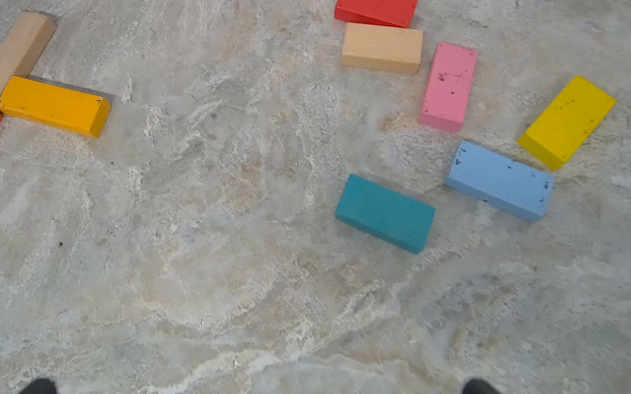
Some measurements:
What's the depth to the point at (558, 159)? 0.307 m.
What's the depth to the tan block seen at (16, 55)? 0.328 m.
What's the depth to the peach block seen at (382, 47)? 0.332 m.
